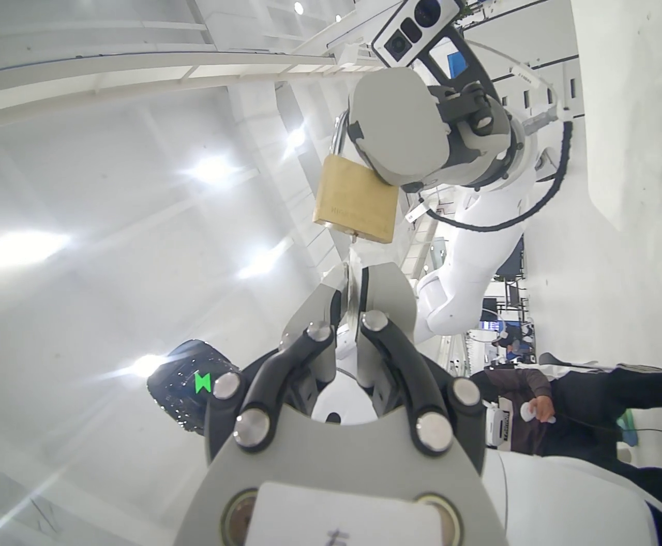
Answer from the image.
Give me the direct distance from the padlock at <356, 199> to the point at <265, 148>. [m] 3.89
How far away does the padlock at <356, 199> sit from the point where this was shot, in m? 0.13
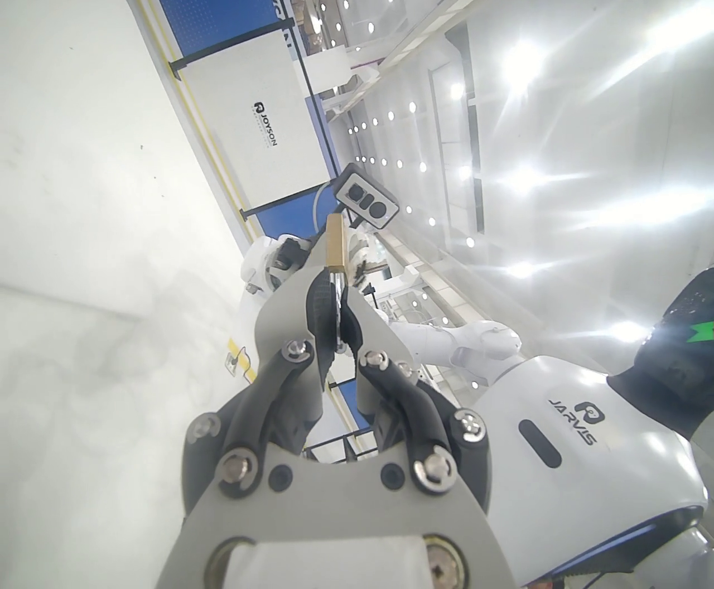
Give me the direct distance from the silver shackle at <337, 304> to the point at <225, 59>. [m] 3.27
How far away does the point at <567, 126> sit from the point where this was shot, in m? 3.10
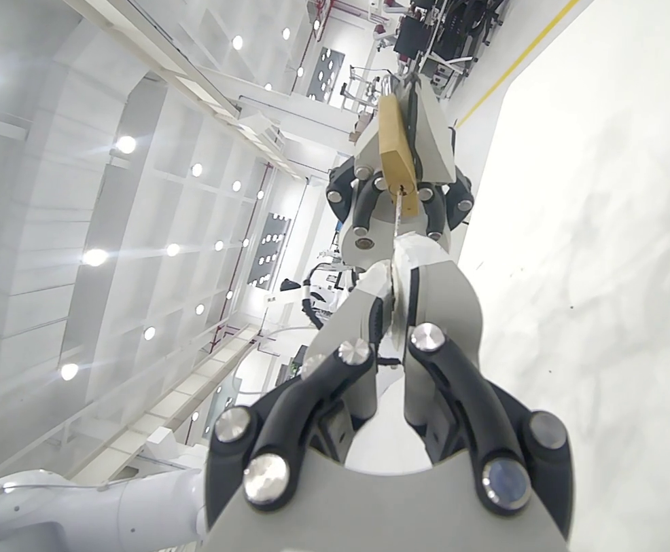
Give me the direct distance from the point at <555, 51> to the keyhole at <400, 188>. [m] 0.47
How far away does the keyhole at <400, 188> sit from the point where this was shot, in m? 0.14
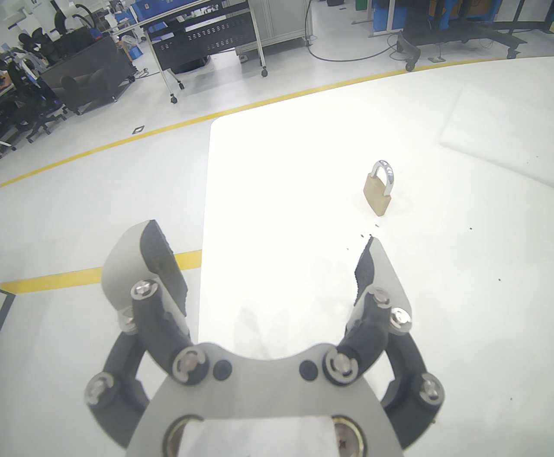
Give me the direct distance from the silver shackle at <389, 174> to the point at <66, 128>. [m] 4.20
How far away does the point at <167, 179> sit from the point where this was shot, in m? 1.53
